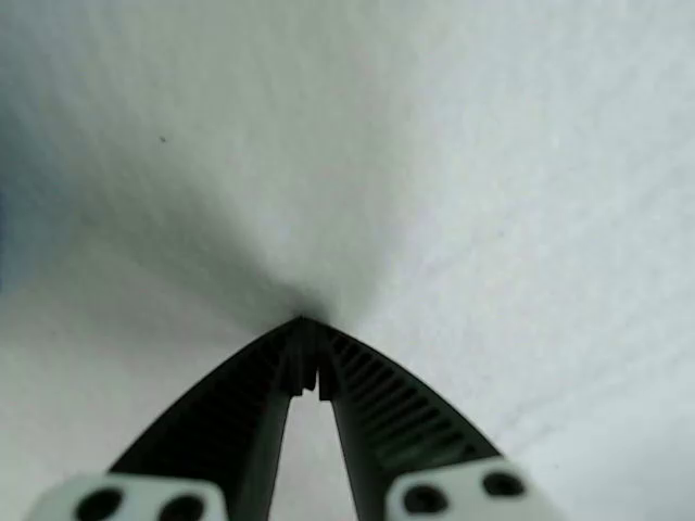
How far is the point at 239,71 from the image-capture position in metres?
0.107

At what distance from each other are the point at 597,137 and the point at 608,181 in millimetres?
13

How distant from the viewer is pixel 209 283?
0.447ft

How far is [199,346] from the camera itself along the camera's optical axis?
14.8 centimetres

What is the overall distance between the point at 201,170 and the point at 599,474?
190mm

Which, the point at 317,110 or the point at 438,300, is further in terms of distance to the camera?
the point at 438,300

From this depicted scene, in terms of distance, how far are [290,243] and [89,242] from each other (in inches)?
2.03

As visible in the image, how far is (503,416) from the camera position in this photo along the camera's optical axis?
17.4cm

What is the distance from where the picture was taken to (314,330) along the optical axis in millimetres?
130

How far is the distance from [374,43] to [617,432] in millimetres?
164

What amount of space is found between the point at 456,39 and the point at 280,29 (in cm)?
3.8

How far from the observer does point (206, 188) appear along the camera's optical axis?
121mm

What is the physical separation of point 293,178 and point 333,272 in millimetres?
30

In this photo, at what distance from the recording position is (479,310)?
14.8cm

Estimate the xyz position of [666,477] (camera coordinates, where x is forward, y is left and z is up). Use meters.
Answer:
(0.200, -0.131, -0.088)

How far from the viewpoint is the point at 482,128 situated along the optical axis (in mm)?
118

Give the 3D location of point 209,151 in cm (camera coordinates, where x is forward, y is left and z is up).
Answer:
(11.6, 3.3, 2.6)

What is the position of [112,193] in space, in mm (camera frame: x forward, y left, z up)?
(120, 57, 16)

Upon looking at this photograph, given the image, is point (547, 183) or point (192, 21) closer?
point (192, 21)

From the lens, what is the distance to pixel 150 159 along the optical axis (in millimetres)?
116
